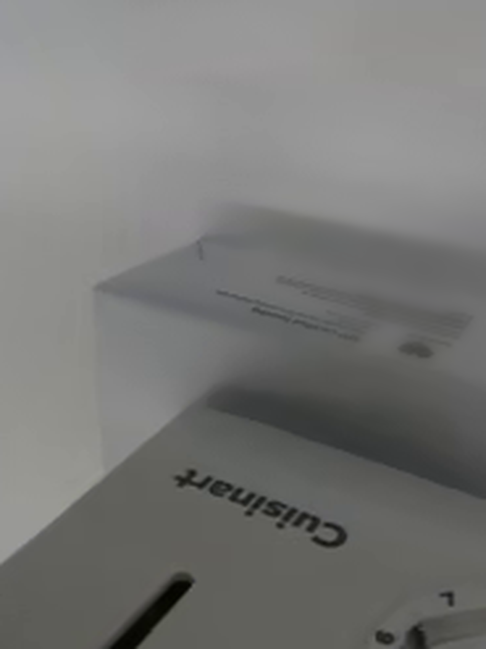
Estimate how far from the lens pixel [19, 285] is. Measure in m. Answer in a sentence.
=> The depth is 0.338 m.
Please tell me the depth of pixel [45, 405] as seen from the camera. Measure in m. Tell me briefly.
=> About 0.357 m.
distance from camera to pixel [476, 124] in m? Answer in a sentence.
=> Its depth is about 0.218 m.
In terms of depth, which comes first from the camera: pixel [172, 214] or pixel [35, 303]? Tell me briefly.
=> Pixel [172, 214], I think.
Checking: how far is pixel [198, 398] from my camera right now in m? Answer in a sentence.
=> The depth is 0.226 m.
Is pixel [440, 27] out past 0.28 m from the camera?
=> nope
